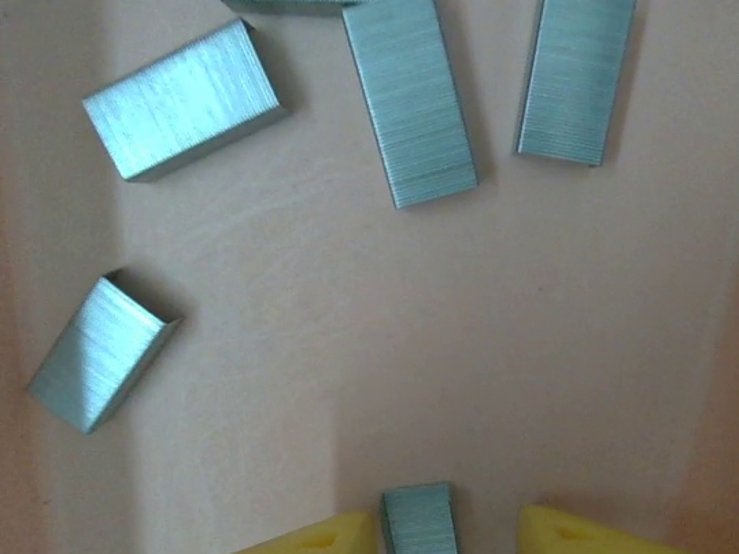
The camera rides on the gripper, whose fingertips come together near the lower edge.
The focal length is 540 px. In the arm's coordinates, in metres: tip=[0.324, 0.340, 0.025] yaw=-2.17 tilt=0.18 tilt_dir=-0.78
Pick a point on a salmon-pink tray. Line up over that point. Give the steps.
Salmon-pink tray: pixel (576, 357)
Spot straight below the gripper: (445, 519)
Offset right in the image ≈ 0.022 m
Offset up in the image ≈ 0.030 m
Image right, in the arm's axes = (cos(yaw), sin(yaw)) = (cos(-2.17), sin(-2.17)) = (-0.564, -0.826)
Image up, in the arm's axes = (-sin(yaw), cos(yaw)) = (0.826, -0.564)
Move = offset right × image right + offset up × image up = 0.022 × (-0.564, -0.826) + 0.030 × (0.826, -0.564) = (0.012, -0.035) m
New position = tip + move = (0.324, 0.340) + (0.012, -0.035) = (0.336, 0.305) m
Distance to move = √(0.012² + (-0.035)²) = 0.037 m
Lined up before moving (within 0.02 m)? 0.037 ≥ 0.02, so no
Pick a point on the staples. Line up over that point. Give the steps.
Staples: pixel (409, 99)
Spot straight below the gripper: (445, 519)
Offset right in the image ≈ -0.004 m
Offset up in the image ≈ 0.070 m
Image right, in the arm's axes = (cos(yaw), sin(yaw)) = (cos(-2.17), sin(-2.17)) = (-0.564, -0.826)
Image up, in the arm's axes = (-sin(yaw), cos(yaw)) = (0.826, -0.564)
Move = offset right × image right + offset up × image up = -0.004 × (-0.564, -0.826) + 0.070 × (0.826, -0.564) = (0.060, -0.036) m
New position = tip + move = (0.324, 0.340) + (0.060, -0.036) = (0.384, 0.304) m
Distance to move = √(0.060² + (-0.036)²) = 0.070 m
Lined up before moving (within 0.02 m)? 0.070 ≥ 0.02, so no
